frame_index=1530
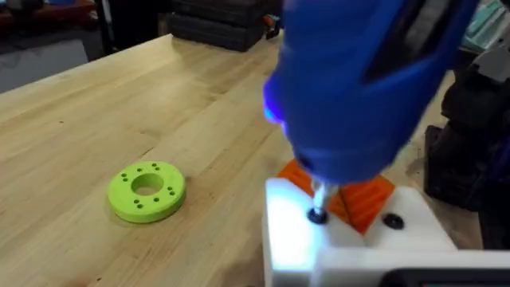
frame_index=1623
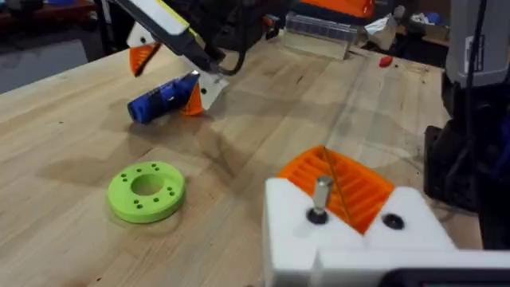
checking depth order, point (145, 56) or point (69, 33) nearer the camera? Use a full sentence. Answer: The nearer to the camera, of point (145, 56) and point (69, 33), is point (145, 56).
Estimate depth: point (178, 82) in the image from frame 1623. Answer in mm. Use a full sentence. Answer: The camera is separated from point (178, 82) in the image from frame 1623 by 524 mm.
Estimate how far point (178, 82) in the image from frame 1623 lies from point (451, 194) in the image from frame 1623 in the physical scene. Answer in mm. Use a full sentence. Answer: Between point (451, 194) in the image from frame 1623 and point (178, 82) in the image from frame 1623, the distance is 465 mm.
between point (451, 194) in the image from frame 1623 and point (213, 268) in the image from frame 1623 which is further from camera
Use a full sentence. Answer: Comparing point (451, 194) in the image from frame 1623 with point (213, 268) in the image from frame 1623, the object at greater depth is point (451, 194) in the image from frame 1623.
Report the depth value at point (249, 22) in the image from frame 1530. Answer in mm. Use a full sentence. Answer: Measured from the camera, point (249, 22) in the image from frame 1530 is 758 mm away.
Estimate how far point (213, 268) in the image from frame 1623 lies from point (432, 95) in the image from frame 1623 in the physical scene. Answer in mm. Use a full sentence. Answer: The 3D distance between point (432, 95) in the image from frame 1623 and point (213, 268) in the image from frame 1623 comes to 648 mm.
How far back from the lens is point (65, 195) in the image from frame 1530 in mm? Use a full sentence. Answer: Point (65, 195) in the image from frame 1530 is at a depth of 353 mm.
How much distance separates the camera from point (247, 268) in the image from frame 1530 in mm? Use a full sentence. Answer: Point (247, 268) in the image from frame 1530 is at a depth of 302 mm.
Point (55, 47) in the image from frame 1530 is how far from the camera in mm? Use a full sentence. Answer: The distance from the camera to point (55, 47) in the image from frame 1530 comes out to 1345 mm.
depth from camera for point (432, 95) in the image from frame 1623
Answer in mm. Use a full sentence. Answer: The estimated depth of point (432, 95) in the image from frame 1623 from the camera is 682 mm.
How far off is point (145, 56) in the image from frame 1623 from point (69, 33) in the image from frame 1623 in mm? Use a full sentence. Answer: distance from point (69, 33) in the image from frame 1623 to point (145, 56) in the image from frame 1623 is roughly 1226 mm
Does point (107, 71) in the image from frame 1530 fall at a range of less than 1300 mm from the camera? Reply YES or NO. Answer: YES.
